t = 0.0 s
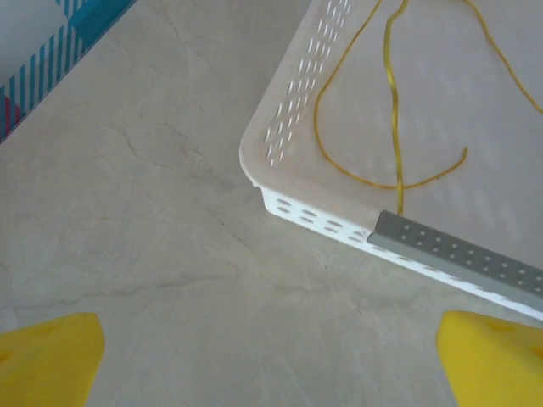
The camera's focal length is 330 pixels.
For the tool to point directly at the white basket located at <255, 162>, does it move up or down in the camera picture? up
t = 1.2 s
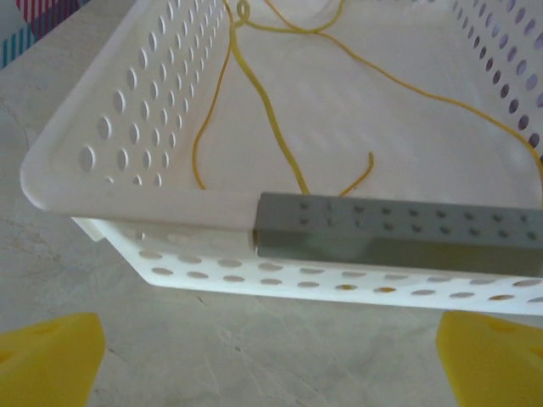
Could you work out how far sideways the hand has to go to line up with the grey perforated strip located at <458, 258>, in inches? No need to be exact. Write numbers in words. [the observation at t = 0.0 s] three inches right
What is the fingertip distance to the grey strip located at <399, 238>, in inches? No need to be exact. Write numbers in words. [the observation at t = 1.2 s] two inches
